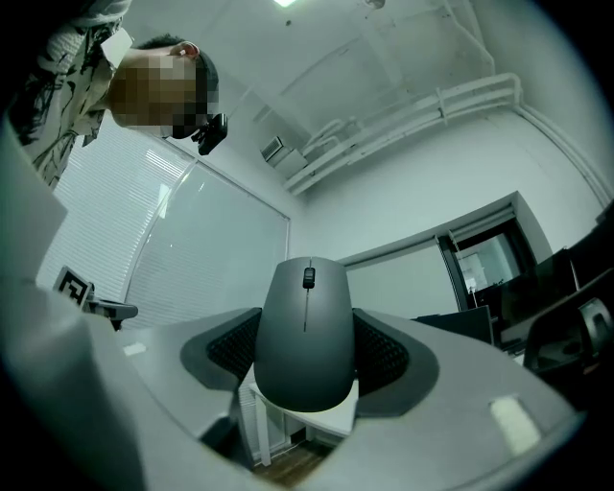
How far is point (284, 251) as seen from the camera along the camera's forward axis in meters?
1.487

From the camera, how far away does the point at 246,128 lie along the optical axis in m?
1.565

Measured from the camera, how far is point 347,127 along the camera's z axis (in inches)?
53.74

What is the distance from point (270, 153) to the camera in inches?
63.89

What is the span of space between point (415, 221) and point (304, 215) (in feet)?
4.419

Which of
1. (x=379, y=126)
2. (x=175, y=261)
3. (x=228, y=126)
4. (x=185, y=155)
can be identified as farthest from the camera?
(x=228, y=126)

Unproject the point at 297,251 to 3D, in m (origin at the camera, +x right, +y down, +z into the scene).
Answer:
(-0.113, 0.110, 1.617)

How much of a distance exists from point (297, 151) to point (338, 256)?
1.324 metres

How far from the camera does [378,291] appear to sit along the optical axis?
114.5 cm

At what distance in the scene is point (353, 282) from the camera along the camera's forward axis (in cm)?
133.1

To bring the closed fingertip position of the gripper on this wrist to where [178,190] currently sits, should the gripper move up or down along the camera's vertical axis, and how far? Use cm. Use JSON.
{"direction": "up", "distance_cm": 42.9}

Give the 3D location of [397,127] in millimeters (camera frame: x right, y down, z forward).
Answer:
(911, -1168, 1101)

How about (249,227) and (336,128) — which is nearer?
(249,227)

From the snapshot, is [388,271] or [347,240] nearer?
[388,271]

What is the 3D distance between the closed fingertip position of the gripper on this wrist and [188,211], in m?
1.158

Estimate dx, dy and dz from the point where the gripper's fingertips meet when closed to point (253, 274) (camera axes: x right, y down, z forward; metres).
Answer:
(-0.436, 0.216, 1.023)

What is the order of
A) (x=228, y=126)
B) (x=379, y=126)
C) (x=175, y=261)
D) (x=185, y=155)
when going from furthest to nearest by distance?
1. (x=228, y=126)
2. (x=379, y=126)
3. (x=185, y=155)
4. (x=175, y=261)

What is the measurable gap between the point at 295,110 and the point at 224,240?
191.6 cm

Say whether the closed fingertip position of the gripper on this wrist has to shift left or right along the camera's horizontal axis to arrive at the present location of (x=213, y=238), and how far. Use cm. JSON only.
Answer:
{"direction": "left", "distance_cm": 68.7}

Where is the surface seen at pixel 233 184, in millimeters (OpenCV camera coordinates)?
(-698, -540, 1224)

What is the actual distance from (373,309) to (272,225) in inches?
48.91

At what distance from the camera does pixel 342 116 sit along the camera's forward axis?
1587 millimetres

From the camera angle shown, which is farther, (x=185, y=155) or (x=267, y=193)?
(x=267, y=193)

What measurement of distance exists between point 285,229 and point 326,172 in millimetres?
832

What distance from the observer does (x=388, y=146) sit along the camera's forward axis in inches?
58.69

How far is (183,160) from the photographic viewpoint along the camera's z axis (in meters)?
0.870

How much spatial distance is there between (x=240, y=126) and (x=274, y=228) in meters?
1.482
